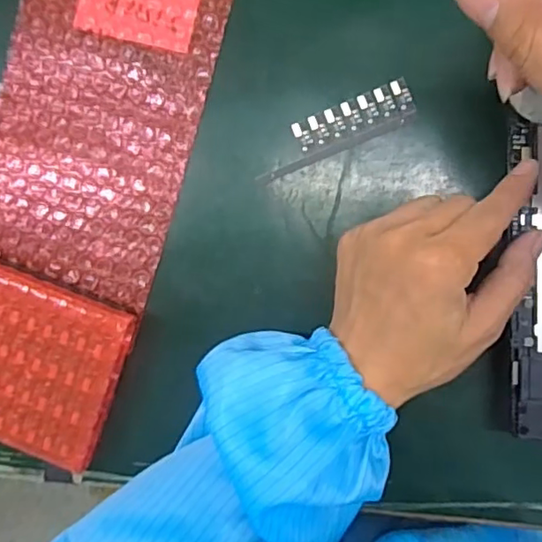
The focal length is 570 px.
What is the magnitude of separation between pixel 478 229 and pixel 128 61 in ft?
0.718

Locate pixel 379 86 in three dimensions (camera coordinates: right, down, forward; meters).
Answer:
(0.062, -0.105, 0.309)

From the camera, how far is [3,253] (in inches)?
13.82

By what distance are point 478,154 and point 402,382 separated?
0.425ft

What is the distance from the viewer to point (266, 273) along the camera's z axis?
0.335 meters

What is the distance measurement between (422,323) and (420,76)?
0.142 metres

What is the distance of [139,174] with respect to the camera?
1.111 feet

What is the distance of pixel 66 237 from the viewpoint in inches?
13.63

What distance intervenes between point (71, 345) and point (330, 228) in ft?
0.509

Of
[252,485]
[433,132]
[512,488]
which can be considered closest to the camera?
[252,485]

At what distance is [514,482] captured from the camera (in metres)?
0.499

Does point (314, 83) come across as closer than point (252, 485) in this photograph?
No

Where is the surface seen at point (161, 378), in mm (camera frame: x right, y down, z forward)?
(-60, 60, 350)

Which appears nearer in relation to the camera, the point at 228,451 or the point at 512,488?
the point at 228,451

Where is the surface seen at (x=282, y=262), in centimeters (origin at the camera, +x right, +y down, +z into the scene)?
(0.9, -0.6, 33.2)

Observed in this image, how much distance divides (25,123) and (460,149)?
25.1cm

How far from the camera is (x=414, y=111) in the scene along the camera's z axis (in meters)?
0.307

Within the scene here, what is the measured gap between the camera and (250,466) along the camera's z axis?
0.262 m

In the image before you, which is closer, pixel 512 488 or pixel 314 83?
pixel 314 83

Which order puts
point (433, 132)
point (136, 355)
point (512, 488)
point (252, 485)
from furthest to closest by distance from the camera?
1. point (512, 488)
2. point (136, 355)
3. point (433, 132)
4. point (252, 485)

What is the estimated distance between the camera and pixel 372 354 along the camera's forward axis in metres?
0.272

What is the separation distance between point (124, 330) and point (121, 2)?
0.612ft

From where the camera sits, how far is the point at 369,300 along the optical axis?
0.890 ft
